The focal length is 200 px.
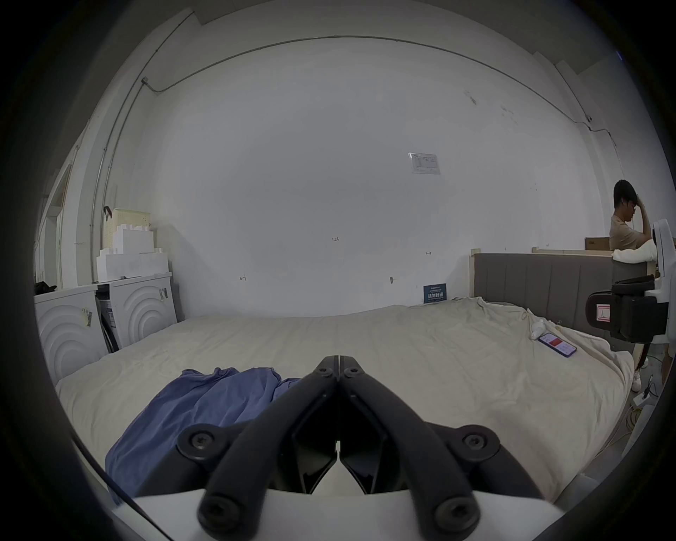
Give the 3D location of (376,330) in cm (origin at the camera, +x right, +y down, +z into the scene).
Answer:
(16.9, 26.6, 85.5)

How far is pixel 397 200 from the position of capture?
121.1 centimetres

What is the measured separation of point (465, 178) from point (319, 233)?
1.164 meters

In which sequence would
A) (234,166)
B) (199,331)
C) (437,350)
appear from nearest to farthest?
(437,350) < (199,331) < (234,166)

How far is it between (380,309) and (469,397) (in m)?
0.843

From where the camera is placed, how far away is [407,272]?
1244 millimetres

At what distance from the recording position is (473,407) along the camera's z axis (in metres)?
0.314

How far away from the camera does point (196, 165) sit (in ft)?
3.882

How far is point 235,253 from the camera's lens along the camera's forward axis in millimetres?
1238

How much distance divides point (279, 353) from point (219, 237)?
0.982 metres

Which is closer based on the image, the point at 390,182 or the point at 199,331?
the point at 199,331

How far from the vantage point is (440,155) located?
118.0 centimetres

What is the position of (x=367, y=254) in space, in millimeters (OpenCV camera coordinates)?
(181, -105, 1237)

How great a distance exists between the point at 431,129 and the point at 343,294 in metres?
1.399

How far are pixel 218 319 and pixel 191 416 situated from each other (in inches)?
36.71

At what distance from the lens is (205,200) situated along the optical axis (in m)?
1.207

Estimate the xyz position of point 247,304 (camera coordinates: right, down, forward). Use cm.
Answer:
(-62.3, 22.9, 126.1)

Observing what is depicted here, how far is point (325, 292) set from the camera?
1.252 metres

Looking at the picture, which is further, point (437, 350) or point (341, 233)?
point (341, 233)

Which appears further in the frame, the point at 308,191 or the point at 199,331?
the point at 308,191

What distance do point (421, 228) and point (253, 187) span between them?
1154 mm

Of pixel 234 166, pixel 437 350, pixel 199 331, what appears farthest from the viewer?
pixel 234 166

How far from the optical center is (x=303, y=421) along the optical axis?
0.058m
